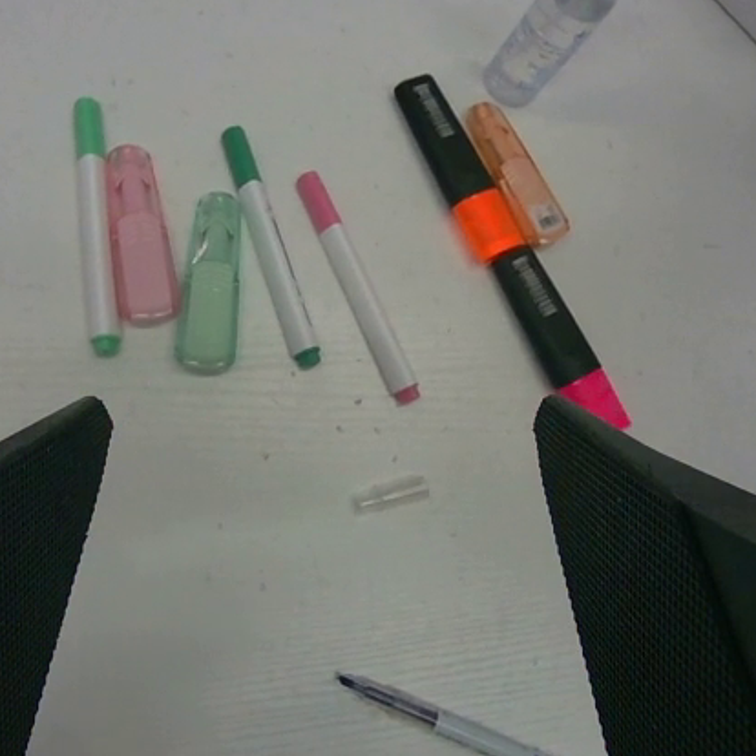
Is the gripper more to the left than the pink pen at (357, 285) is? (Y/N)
Y
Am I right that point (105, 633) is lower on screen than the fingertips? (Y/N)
Y
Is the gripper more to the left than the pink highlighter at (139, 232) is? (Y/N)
N
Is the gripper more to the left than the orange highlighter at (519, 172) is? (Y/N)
Y
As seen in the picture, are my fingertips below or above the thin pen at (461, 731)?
above
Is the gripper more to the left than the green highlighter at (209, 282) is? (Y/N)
N
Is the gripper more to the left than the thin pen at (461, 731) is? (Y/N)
Y
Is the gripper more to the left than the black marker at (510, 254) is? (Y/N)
Y
